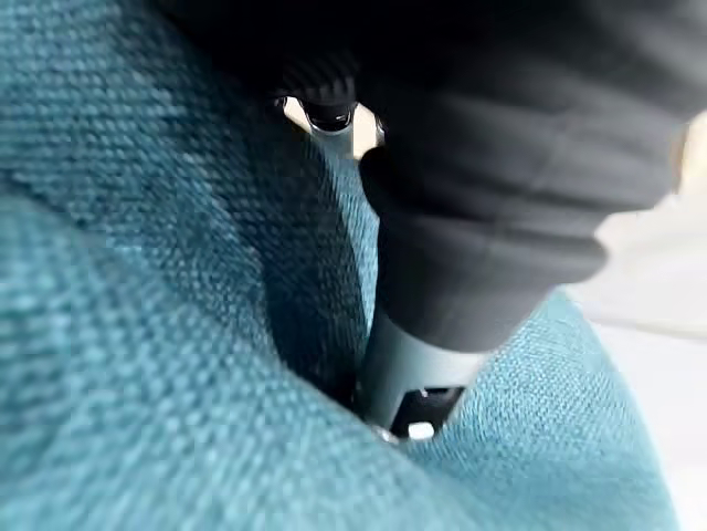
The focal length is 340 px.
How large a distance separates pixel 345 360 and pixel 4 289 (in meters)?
0.076

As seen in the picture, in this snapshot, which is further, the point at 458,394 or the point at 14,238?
the point at 458,394

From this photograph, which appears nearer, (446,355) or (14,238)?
(14,238)

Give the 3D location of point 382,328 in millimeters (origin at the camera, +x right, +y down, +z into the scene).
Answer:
(5, 10, 81)

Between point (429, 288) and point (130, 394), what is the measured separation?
0.050 m

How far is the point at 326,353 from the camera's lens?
0.330 feet

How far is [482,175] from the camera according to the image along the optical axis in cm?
5.2

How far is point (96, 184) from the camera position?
0.072 m

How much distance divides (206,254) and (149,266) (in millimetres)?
13

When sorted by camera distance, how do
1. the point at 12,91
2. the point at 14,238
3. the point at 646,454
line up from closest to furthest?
1. the point at 14,238
2. the point at 12,91
3. the point at 646,454

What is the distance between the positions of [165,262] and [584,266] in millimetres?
85

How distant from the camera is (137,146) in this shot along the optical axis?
77mm

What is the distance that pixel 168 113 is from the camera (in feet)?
0.266

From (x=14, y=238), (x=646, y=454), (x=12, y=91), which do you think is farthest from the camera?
(x=646, y=454)

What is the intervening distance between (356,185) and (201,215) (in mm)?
45

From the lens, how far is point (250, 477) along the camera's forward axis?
1.91 inches

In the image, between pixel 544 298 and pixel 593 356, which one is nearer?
pixel 544 298

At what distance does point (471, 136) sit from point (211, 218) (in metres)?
0.065

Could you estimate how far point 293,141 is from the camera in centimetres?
9.8

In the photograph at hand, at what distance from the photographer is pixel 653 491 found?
0.299 ft

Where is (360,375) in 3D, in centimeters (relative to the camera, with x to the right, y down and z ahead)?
(0.0, 2.5, 9.6)

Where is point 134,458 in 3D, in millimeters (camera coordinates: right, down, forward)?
(-28, 21, 43)

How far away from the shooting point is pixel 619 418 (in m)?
0.101
